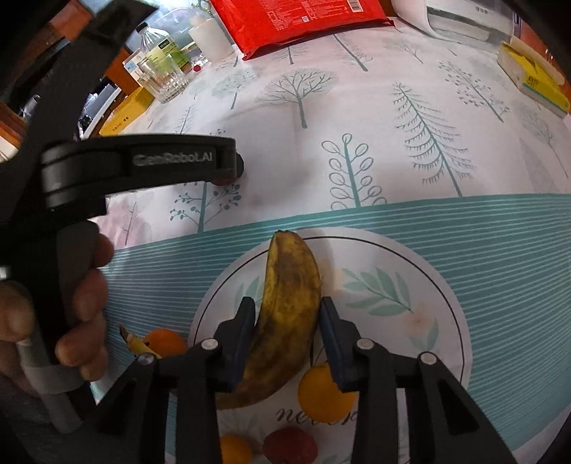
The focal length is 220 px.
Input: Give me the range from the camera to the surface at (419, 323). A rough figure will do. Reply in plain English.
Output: The surface at (419, 323) lies at roughly 4 inches from the camera.
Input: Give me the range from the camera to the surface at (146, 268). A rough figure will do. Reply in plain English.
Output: The surface at (146, 268) lies at roughly 7 inches from the camera.
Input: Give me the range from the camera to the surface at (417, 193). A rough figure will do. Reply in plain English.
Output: The surface at (417, 193) lies at roughly 5 inches from the camera.
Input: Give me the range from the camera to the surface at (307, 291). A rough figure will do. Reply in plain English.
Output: The surface at (307, 291) lies at roughly 4 inches from the camera.
